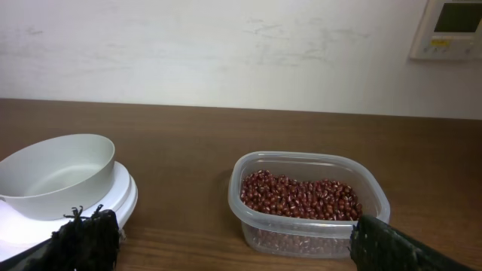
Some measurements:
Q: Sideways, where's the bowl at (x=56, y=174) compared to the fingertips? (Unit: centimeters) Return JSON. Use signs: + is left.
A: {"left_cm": 24.0}
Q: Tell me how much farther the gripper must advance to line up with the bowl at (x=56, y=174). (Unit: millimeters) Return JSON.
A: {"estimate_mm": 193}
